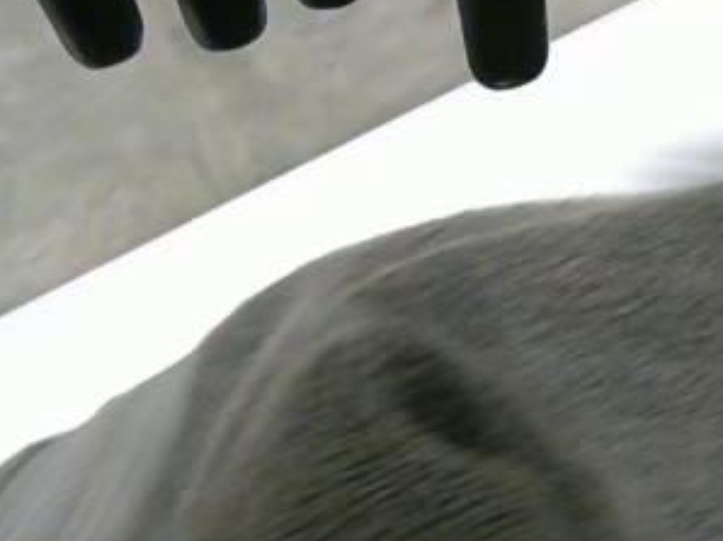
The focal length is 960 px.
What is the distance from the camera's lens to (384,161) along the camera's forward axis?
62.2 cm

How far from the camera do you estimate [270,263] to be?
1.701 feet

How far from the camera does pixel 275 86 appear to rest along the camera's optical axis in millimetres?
702

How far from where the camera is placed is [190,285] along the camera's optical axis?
1.777ft

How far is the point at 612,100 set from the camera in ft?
1.779

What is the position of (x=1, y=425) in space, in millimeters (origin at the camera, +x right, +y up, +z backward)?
(-161, -71, -458)

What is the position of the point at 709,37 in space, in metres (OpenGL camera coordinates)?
(0.224, 0.151, -0.594)

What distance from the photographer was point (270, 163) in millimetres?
709

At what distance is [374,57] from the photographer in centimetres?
72.7

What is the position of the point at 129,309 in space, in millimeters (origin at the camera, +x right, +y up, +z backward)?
(-125, -22, -549)

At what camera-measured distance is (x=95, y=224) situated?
0.669 meters

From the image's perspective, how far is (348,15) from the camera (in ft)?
2.340
